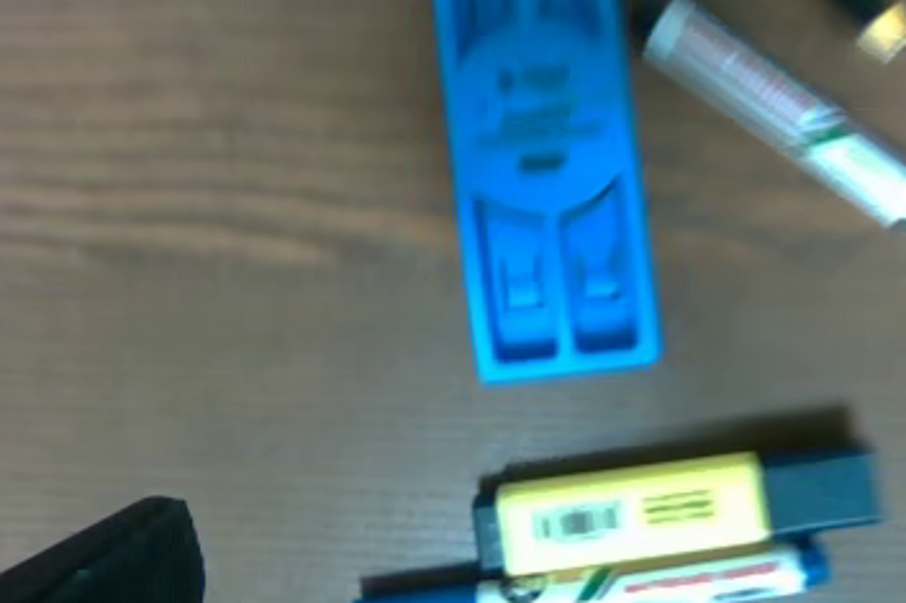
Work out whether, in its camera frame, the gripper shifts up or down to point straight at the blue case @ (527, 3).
Up.
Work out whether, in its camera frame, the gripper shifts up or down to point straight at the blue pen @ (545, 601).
Down.
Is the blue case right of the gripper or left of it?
Left.
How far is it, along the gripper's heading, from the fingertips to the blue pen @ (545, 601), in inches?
4 inches.
